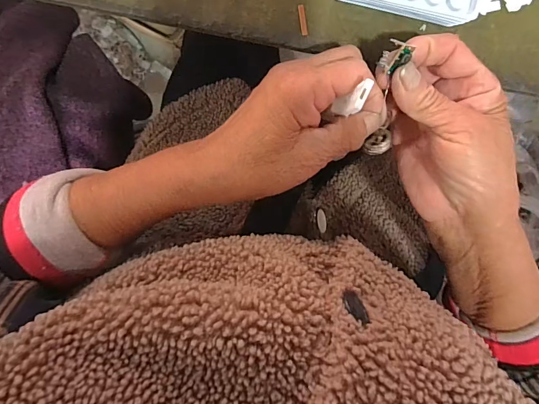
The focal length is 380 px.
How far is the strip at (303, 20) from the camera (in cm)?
28.6
